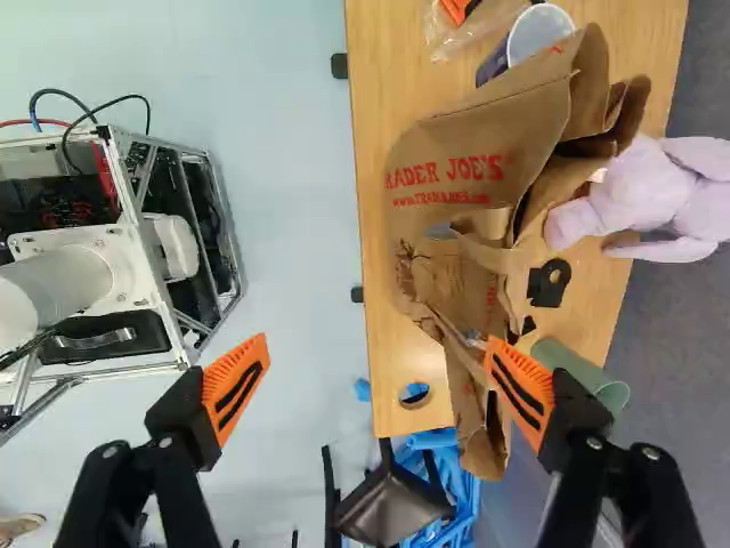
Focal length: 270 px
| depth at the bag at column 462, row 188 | 0.295m. |
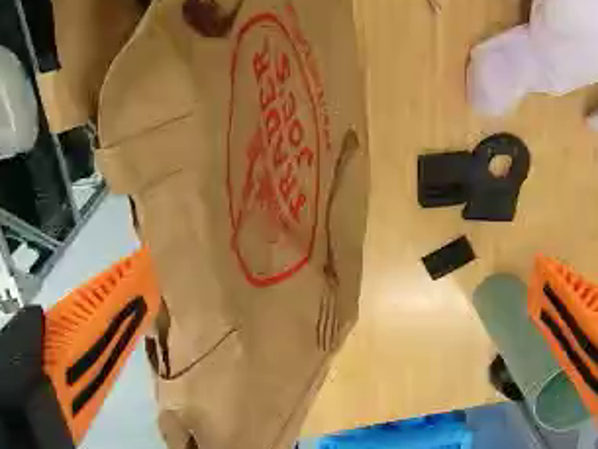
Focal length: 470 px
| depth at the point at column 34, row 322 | 0.109m. |
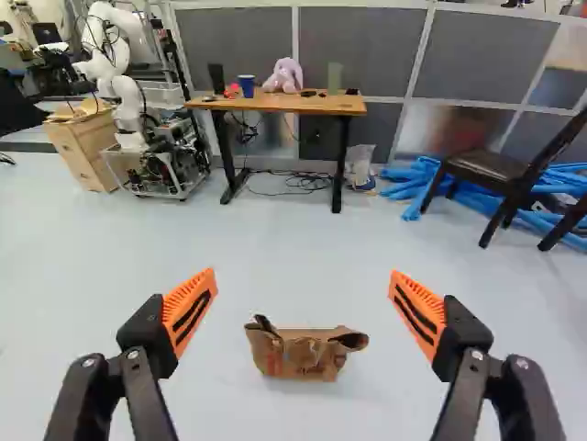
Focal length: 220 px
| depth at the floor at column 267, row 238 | 1.347m. |
